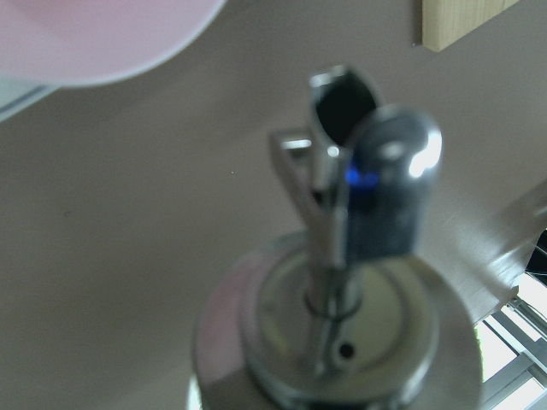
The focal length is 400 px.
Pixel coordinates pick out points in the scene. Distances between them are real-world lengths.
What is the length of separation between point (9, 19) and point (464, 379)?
6.77 inches

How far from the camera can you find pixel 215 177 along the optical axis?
282 mm

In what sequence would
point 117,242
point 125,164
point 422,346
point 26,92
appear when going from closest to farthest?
point 422,346, point 26,92, point 125,164, point 117,242

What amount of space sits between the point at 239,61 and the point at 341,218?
0.524 ft

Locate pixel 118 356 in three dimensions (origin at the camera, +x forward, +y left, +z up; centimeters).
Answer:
(35.6, 14.1, -13.8)

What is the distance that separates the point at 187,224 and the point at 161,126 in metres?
0.087

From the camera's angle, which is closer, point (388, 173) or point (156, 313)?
point (388, 173)

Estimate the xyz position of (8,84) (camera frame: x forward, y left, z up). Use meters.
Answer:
(0.152, 0.103, 0.046)

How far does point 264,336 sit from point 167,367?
322mm

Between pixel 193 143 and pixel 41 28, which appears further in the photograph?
pixel 193 143

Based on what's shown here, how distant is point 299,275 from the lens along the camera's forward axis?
0.145 m

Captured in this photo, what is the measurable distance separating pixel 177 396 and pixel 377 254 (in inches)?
17.08

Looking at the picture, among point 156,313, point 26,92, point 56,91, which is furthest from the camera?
point 156,313

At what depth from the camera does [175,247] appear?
12.07 inches

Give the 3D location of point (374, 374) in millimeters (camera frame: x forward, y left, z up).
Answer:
(126, -32, -55)

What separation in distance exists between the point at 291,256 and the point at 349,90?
0.229 feet

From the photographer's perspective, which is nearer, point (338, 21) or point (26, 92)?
point (26, 92)

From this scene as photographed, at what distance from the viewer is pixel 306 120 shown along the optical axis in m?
0.284

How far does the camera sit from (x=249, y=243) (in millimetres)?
351

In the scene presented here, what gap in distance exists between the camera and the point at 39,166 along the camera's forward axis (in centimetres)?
21.5

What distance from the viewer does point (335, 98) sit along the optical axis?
0.108 meters

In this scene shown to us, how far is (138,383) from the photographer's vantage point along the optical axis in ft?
1.318

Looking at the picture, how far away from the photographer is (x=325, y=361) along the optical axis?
0.127 metres
